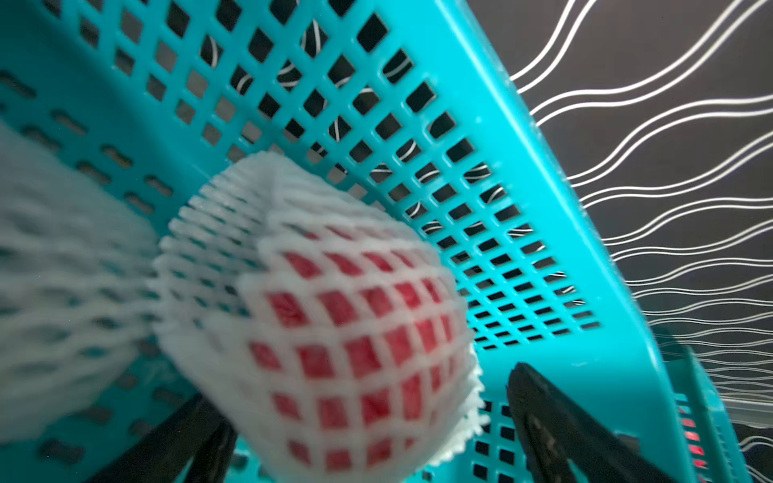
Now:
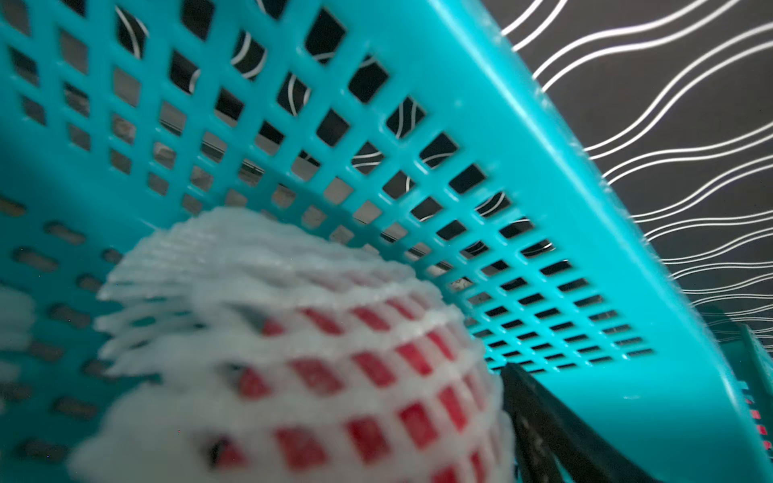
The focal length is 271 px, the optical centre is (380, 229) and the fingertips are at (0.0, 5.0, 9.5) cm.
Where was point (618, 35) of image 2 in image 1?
[593, 94]
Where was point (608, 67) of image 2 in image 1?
[585, 116]
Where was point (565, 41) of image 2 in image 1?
[554, 93]
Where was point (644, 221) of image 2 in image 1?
[611, 244]
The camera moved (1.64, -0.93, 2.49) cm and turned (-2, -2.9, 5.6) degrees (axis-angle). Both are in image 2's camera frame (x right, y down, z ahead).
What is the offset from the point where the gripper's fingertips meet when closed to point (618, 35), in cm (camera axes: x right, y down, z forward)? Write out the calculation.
Match in image 1: (593, 94)
Lens distortion: small
Without the rotation = (593, 94) rotated by (2, 2.9, -5.6) degrees = (605, 54)
Disparity in y = 54 − 35 = 19 px
Pixels from centre = 54 − 229 = -175 px
Depth = (focal length × move down − pixels from centre × move ahead) ÷ disparity = (271 × (-0.93) − (-175) × 2.49) ÷ 19 = (-252.03 − (-435.75)) ÷ 19 = 183.72 ÷ 19 = 9.7 cm
Right of the camera ≈ 8.5 cm
Down from the camera ≈ -6.5 cm
From the fingertips = (right, down, depth) − fingertips = (8.5, -6.5, 9.7) − (0.0, 5.0, 9.5) = (8.5, -11.5, 0.2) cm
If I closed now, would that point be between the fingertips? no
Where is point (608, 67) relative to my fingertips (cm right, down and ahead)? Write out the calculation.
Match in image 1: (585, 116)
Lens distortion: small
Without the rotation = (585, 116) rotated by (2, 2.9, -5.6) degrees = (598, 78)
Disparity in y = 78 − 67 = 11 px
Pixels from centre = 78 − 229 = -151 px
Depth = (focal length × move down − pixels from centre × move ahead) ÷ disparity = (271 × (-0.93) − (-151) × 2.49) ÷ 11 = (-252.03 − (-375.99)) ÷ 11 = 123.96 ÷ 11 = 11.3 cm
Right of the camera ≈ 9.6 cm
Down from the camera ≈ -6.3 cm
From the fingertips = (right, down, depth) − fingertips = (9.6, -6.3, 11.3) − (0.0, 5.0, 9.5) = (9.6, -11.3, 1.8) cm
If I closed now, would that point be between the fingertips? no
